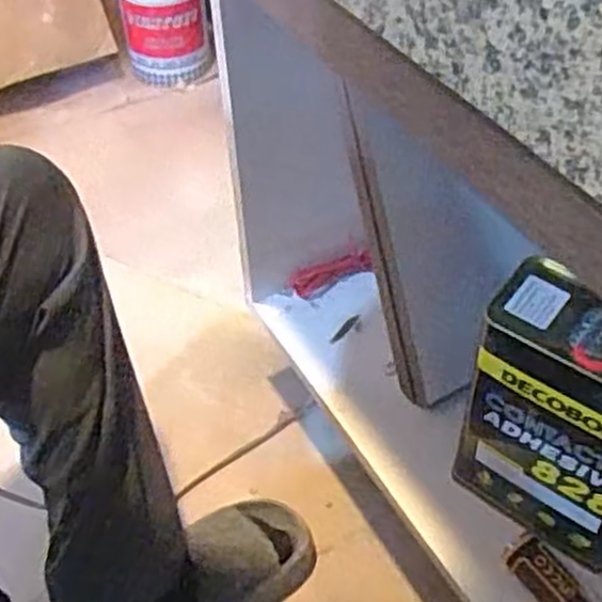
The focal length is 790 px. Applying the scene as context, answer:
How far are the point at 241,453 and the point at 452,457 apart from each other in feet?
0.975

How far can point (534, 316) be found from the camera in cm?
59.8

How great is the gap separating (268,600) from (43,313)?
1.242 feet

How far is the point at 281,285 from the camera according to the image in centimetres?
94.0

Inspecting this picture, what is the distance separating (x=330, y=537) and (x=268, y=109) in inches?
18.86

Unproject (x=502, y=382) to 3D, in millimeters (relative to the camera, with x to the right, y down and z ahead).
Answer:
(158, 63, 613)

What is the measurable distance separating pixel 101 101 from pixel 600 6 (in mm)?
1436

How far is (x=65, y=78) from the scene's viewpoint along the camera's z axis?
1.587 meters

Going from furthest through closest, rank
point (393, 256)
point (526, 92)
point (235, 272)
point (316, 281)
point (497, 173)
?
point (235, 272) > point (316, 281) > point (393, 256) > point (497, 173) > point (526, 92)

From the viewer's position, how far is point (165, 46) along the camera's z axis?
1.528m

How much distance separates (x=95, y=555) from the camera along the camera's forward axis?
73.2cm

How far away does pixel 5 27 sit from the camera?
148.2 cm

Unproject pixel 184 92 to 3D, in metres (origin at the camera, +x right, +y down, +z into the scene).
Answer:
(-0.228, -0.410, 1.544)

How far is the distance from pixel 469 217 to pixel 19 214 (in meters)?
0.408

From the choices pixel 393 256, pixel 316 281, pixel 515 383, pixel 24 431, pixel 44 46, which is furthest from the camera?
pixel 44 46

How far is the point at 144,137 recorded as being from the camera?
1481 millimetres

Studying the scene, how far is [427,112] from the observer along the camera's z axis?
446 millimetres

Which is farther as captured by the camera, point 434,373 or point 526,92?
point 434,373

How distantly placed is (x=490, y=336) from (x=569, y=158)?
0.296 meters

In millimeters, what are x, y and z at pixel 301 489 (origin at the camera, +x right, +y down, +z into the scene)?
(1, 221, 939)

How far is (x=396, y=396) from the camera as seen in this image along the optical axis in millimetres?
840

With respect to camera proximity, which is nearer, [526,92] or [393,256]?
[526,92]

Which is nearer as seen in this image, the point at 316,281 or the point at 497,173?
the point at 497,173
